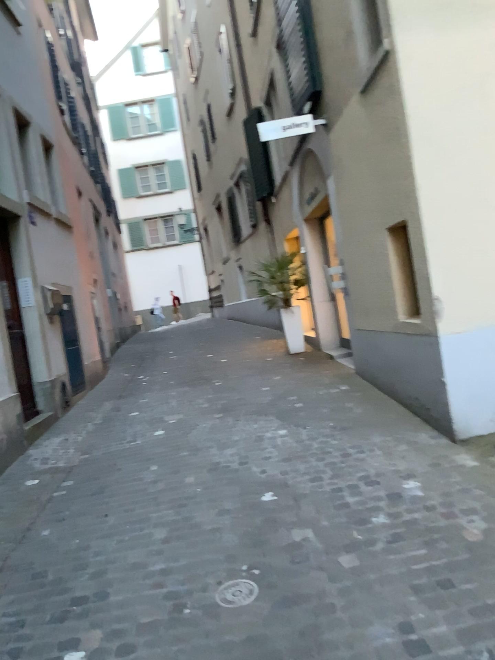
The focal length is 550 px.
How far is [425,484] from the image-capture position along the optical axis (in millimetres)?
3062

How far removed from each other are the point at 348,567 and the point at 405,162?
8.33 ft

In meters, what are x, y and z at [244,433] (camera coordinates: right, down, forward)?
(-0.01, 0.92, 4.55)

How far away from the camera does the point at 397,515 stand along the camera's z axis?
2775mm

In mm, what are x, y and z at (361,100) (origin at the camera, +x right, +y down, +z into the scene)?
(898, -1741, 4277)

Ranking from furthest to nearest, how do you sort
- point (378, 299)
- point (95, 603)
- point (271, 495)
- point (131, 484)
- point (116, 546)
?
1. point (378, 299)
2. point (131, 484)
3. point (271, 495)
4. point (116, 546)
5. point (95, 603)

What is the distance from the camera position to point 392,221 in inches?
159

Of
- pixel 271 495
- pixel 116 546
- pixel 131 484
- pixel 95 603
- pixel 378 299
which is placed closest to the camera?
pixel 95 603

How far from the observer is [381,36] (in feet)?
12.5

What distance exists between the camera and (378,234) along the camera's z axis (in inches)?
171

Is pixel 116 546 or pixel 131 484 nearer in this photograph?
pixel 116 546

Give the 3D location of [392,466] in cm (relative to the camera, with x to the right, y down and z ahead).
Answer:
(90, 89, 338)

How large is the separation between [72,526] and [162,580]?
0.99m

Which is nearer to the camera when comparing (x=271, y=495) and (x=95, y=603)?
(x=95, y=603)

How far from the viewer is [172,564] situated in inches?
104

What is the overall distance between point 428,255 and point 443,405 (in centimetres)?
100

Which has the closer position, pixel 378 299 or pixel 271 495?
pixel 271 495

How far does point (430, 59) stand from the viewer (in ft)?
11.9

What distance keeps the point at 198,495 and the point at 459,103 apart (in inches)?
121

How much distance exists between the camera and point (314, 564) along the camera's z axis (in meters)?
2.46

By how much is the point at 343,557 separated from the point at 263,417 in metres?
2.46

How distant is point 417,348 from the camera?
3924 millimetres

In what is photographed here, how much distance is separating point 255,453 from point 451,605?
6.84 feet
